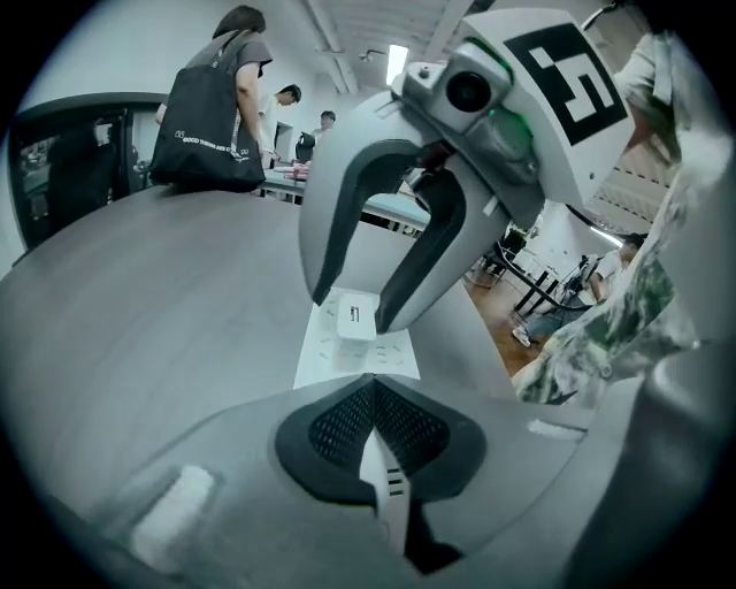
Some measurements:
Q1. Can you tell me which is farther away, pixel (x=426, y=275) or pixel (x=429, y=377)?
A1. Pixel (x=429, y=377)

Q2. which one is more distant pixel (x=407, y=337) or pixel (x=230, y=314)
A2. Pixel (x=407, y=337)

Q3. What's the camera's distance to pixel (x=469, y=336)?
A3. About 202 mm

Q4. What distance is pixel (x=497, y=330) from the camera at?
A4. About 1573 mm

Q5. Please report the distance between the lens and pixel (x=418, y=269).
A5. About 110 mm

